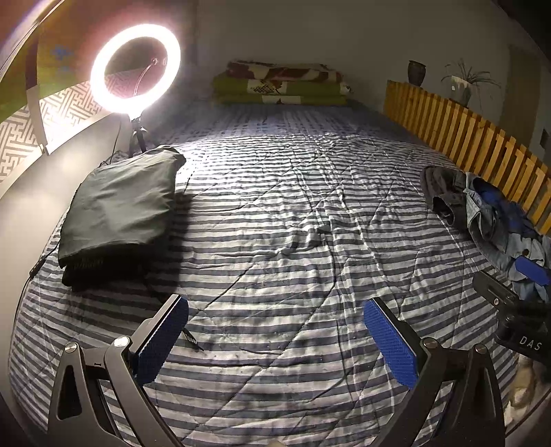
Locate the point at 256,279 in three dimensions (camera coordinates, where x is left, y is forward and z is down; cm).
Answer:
(2.7, 28.2, 6.0)

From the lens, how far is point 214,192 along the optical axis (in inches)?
17.17

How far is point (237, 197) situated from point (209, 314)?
249 millimetres

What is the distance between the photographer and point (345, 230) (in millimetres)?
347

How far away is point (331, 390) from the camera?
0.18 m

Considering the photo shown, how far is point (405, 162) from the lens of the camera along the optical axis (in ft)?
1.90

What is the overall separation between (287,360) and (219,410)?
0.10 meters

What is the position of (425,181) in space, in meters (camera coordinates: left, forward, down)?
(-0.410, 0.461, -0.147)

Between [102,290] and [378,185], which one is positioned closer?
[102,290]

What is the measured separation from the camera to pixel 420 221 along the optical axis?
0.37 meters

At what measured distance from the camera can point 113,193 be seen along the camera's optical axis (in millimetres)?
296

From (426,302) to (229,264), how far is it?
29.9 centimetres

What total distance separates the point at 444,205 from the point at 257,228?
0.44m

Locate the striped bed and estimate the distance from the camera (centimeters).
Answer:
[276, 206], 39.6 centimeters

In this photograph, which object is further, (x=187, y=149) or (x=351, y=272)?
(x=187, y=149)

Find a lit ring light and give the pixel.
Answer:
[135,69]

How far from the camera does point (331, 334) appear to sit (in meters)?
0.23

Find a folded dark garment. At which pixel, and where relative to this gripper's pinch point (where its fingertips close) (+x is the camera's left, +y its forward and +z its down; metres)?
[121,210], offset (0.250, 0.143, -0.075)

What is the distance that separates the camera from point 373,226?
356mm

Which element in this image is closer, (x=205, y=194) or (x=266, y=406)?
(x=266, y=406)
